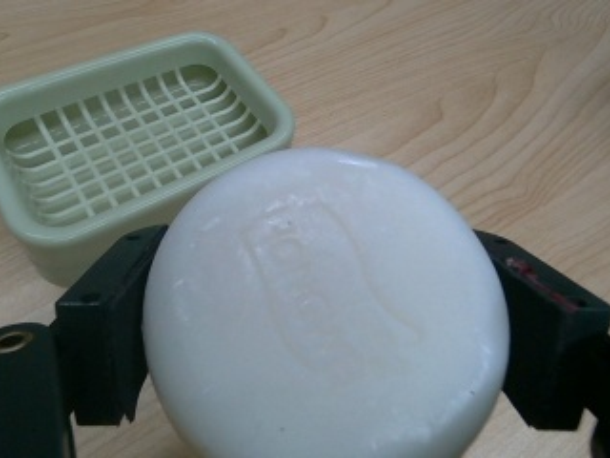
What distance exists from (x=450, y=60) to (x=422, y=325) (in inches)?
10.28

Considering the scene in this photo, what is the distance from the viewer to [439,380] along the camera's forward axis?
0.210 ft

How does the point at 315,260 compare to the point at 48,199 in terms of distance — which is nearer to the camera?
the point at 315,260

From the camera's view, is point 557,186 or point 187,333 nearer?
point 187,333

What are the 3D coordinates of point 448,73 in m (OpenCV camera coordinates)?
(0.092, -0.100, 0.273)

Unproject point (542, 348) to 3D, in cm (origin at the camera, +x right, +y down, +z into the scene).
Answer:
(4.0, 2.0, 7.3)

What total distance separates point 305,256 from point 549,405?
4.8 centimetres

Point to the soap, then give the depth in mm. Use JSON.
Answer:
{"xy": [326, 306], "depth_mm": 67}

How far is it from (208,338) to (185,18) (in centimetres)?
24.9

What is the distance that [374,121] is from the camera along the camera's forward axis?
9.38 inches

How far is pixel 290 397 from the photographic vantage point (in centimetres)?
6.1

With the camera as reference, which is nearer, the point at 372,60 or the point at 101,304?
the point at 101,304

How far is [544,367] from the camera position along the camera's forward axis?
7.2 cm

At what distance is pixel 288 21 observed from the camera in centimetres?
27.1

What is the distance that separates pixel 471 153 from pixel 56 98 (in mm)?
214

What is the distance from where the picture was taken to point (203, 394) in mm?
62

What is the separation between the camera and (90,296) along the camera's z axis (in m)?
0.065

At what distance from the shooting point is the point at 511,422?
0.167 m
